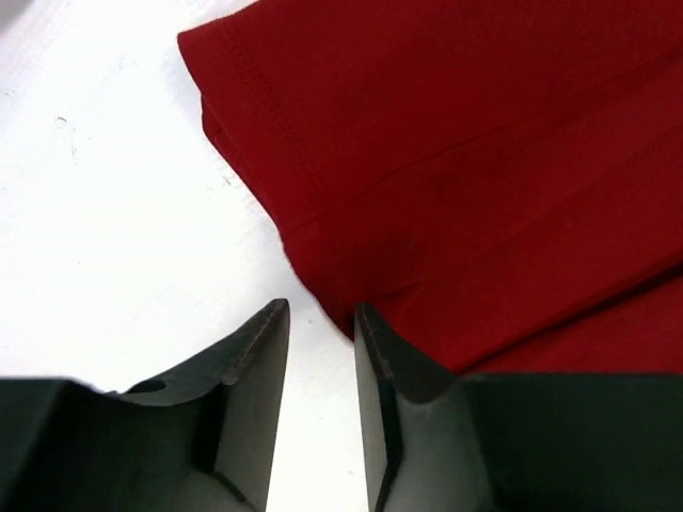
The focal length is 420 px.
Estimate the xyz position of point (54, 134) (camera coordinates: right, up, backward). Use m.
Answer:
(-0.136, 0.062, -0.198)

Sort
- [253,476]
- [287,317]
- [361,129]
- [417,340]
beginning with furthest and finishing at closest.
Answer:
[417,340] → [361,129] → [287,317] → [253,476]

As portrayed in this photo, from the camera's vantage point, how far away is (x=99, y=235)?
0.214m

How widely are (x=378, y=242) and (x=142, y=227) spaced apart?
121mm

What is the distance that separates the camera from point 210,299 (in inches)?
8.65

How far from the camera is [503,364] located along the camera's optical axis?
0.633 ft

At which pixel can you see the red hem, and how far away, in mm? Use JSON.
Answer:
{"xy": [480, 159], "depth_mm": 167}

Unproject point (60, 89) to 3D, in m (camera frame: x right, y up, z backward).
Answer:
(-0.128, 0.080, -0.190)

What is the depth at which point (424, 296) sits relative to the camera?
188 millimetres

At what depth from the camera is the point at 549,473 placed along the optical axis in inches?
1.17

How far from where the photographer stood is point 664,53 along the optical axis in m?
0.148

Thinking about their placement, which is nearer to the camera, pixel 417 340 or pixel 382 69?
pixel 382 69

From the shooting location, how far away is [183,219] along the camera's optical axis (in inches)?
8.08

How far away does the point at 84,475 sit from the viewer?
3.5 centimetres

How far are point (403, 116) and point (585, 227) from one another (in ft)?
0.292

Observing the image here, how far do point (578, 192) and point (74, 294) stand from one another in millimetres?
256

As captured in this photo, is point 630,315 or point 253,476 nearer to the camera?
point 253,476

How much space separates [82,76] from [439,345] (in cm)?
20.4
